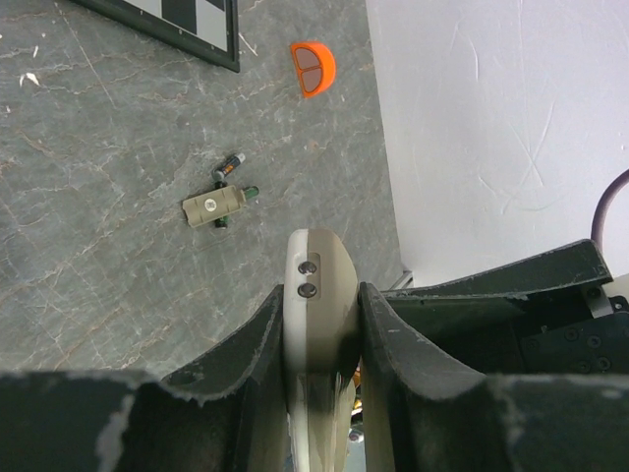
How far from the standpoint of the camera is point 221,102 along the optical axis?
40.7cm

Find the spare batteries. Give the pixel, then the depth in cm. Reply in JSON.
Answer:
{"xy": [227, 167], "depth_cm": 39.8}

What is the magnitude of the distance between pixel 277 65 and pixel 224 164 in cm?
16.0

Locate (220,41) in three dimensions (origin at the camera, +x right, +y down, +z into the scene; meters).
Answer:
(-0.083, -0.172, 0.378)

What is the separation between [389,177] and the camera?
2.607 ft

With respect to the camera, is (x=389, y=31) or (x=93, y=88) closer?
(x=93, y=88)

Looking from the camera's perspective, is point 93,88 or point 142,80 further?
point 142,80

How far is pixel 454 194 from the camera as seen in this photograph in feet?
2.507

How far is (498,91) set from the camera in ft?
2.261

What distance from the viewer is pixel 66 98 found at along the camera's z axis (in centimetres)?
28.2

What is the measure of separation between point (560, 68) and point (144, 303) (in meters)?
0.675

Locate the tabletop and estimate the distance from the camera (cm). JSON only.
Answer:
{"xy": [54, 246], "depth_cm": 27.2}

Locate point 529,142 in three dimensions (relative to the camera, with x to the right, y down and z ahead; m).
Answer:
(0.355, -0.155, 0.686)

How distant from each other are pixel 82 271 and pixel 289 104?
1.017ft

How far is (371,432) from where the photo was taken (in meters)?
0.095

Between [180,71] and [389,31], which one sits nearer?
[180,71]

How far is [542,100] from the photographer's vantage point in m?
0.662

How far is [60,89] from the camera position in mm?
279

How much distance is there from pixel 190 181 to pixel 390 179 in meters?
0.495
